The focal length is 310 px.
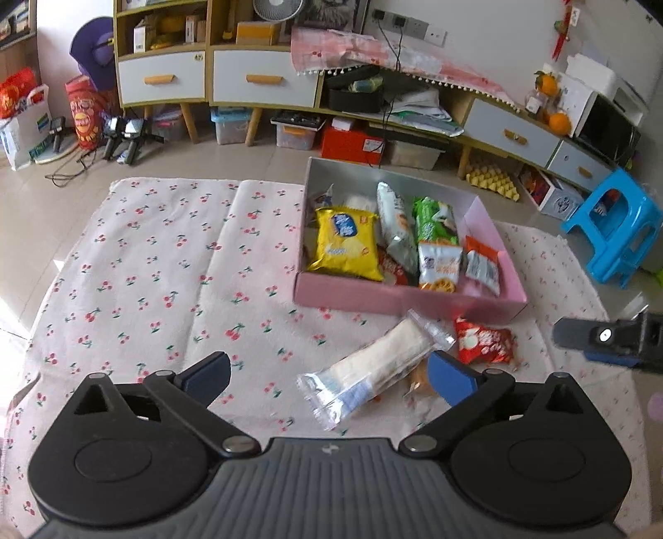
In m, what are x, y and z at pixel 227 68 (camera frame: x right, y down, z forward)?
(-0.333, -0.700, 0.793)

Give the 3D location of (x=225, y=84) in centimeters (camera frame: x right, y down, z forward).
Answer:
(-34.8, -66.4, 84.3)

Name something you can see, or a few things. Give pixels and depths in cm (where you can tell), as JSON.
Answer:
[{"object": "cherry-print cloth", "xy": [166, 270], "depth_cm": 28.4}, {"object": "small brown cake", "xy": [419, 379], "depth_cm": 23.5}, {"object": "red packet", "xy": [485, 341], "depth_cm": 27.1}, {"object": "pink box", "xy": [406, 299], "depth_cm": 27.3}, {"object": "blue plastic stool", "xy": [613, 232]}, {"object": "red box", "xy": [352, 143], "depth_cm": 103.5}]

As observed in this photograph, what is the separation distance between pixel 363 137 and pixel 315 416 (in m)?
1.015

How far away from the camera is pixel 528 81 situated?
937 millimetres

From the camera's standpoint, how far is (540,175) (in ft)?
3.823

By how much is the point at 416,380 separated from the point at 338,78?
0.950 metres

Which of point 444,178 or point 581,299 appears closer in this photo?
point 581,299

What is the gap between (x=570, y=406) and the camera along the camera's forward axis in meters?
0.068

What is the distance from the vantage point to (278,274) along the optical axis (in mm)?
304

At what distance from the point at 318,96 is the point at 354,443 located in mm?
1064

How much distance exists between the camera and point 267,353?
0.250 meters

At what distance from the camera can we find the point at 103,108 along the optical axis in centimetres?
87.0

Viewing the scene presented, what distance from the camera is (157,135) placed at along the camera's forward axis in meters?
0.974

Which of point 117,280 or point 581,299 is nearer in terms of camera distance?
point 117,280

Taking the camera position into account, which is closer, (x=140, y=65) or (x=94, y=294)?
(x=94, y=294)

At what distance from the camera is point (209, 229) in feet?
1.074

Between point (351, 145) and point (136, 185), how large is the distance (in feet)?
2.781
